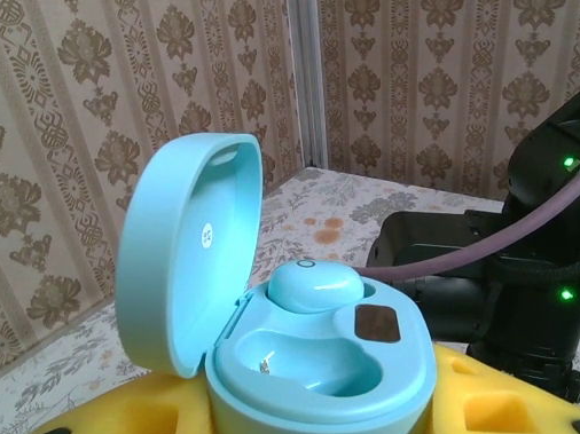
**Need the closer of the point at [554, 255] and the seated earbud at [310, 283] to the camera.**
seated earbud at [310, 283]

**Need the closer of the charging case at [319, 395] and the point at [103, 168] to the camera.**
charging case at [319, 395]

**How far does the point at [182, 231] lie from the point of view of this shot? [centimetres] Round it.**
8

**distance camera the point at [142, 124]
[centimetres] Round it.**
62

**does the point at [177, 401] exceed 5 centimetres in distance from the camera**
Yep.

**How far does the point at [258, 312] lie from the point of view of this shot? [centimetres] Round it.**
9

